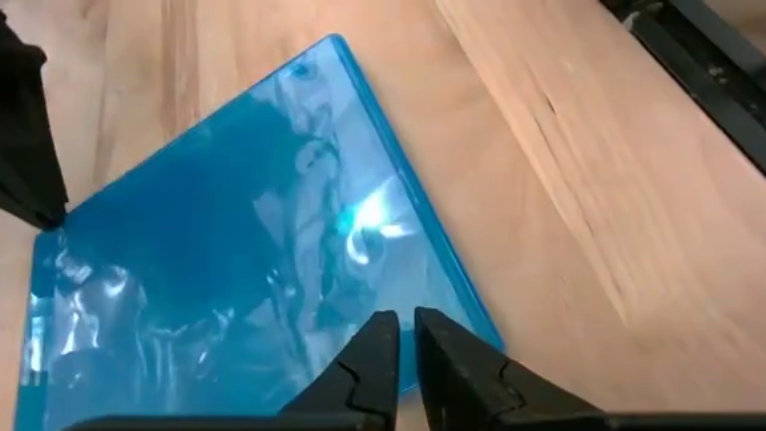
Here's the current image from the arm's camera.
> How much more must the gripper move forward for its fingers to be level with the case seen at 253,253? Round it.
7 centimeters.
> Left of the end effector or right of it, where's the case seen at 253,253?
Left.
